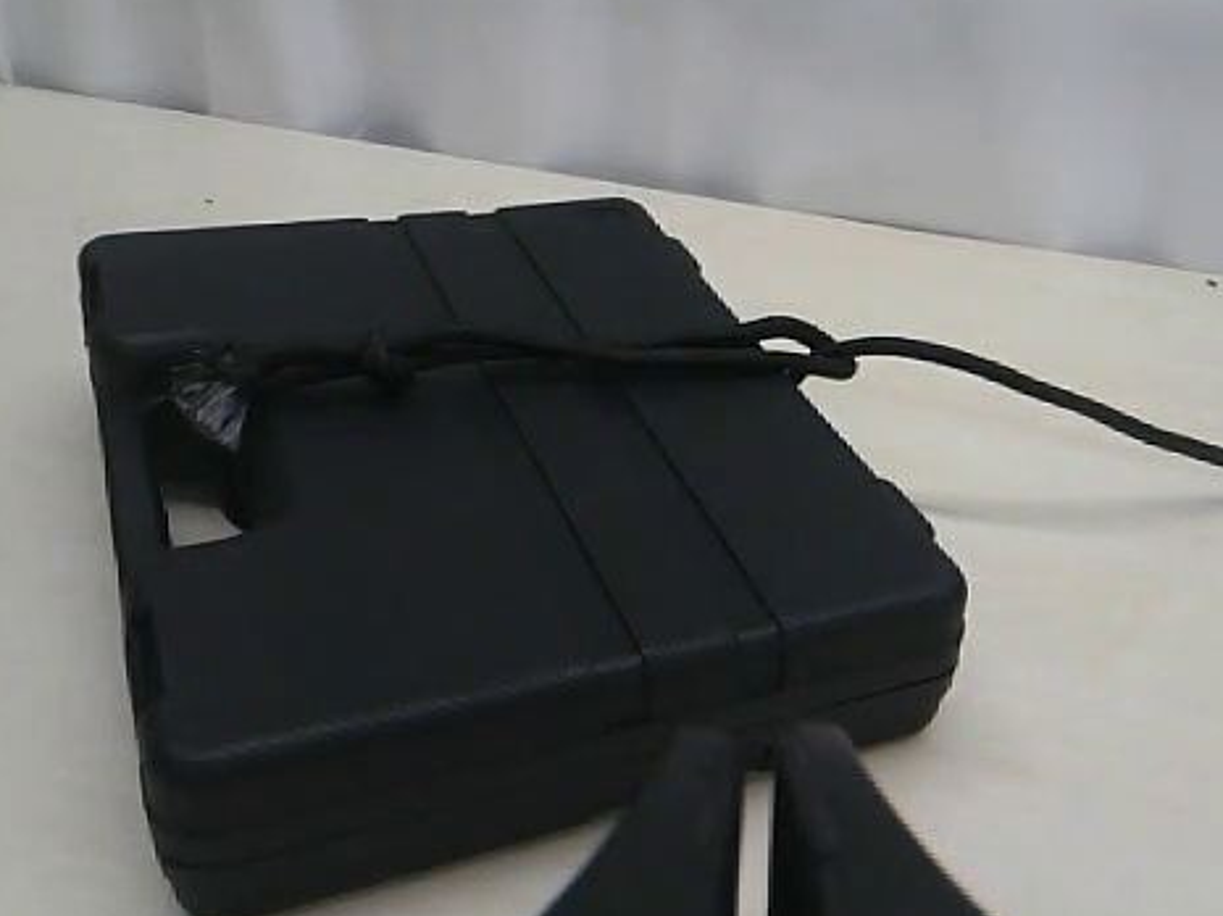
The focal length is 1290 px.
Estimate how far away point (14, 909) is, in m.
0.308
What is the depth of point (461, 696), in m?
0.300
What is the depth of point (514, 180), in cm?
71.2
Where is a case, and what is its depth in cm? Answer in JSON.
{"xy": [519, 569], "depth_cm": 33.8}
